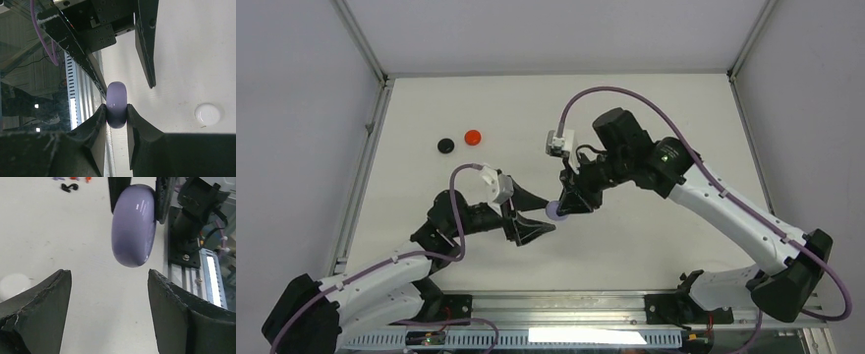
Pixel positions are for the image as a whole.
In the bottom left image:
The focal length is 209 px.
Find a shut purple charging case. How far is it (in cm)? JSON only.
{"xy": [134, 226], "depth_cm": 10.5}
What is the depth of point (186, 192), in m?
0.406
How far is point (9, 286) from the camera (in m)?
0.326
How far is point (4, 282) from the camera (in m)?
0.328
